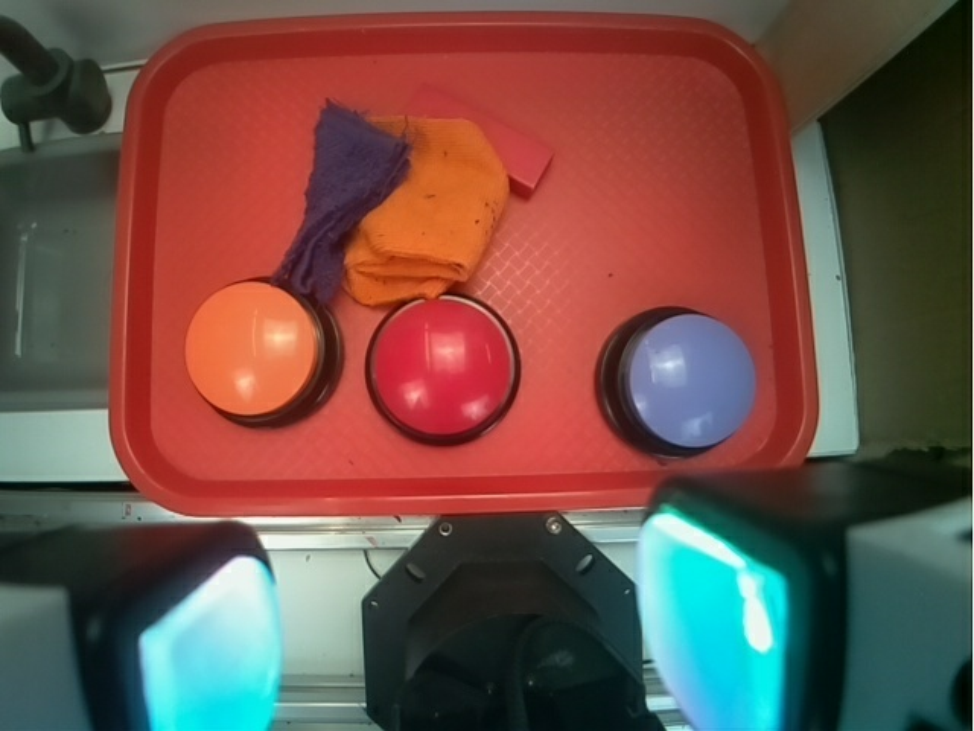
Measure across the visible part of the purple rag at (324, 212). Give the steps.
True size ≈ 10.3 cm
Endpoints: (284, 287), (373, 124)
Size in the image = √((373 - 284)² + (287 - 124)²) = 186 px
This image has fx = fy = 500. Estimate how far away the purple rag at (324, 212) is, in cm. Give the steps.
Distance = focal length × true size / size in the image = 500 × 10.3 / 186 = 27.7 cm
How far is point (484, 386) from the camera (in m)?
0.260
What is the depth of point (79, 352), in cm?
28.3
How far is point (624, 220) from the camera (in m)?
0.298
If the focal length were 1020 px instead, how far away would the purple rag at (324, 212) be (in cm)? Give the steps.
Distance = focal length × true size / size in the image = 1020 × 10.3 / 186 = 56.5 cm
